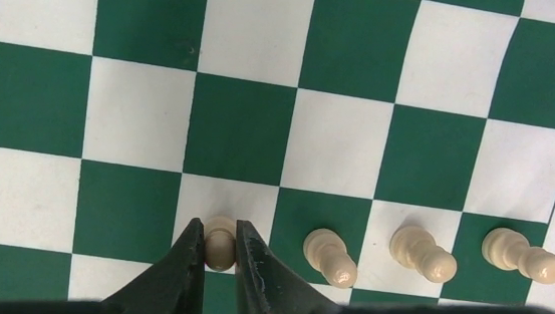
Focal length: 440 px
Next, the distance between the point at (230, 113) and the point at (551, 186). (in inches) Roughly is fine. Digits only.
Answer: 5
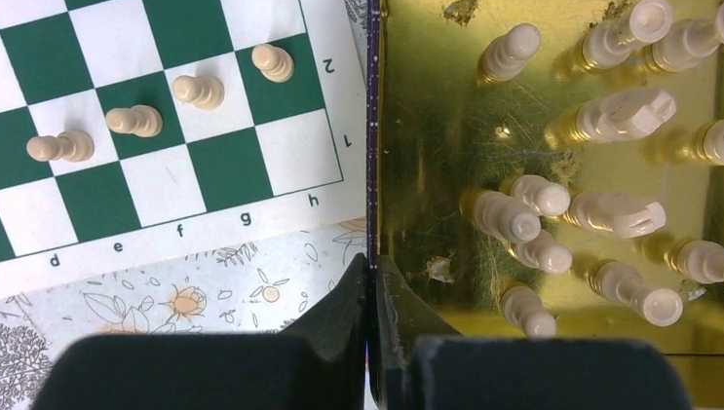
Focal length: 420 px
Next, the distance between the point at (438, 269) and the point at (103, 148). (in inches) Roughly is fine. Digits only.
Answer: 7
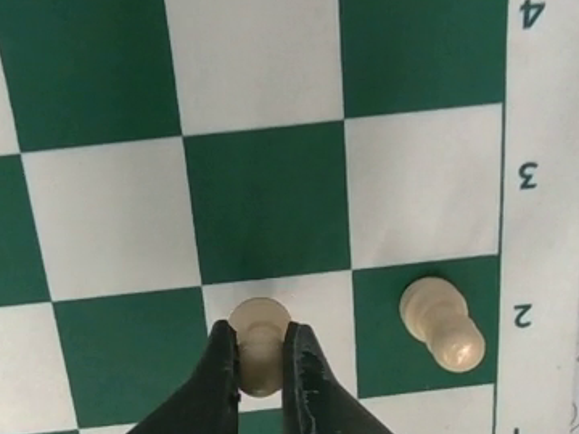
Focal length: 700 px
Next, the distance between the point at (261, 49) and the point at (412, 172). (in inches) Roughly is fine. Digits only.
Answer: 2
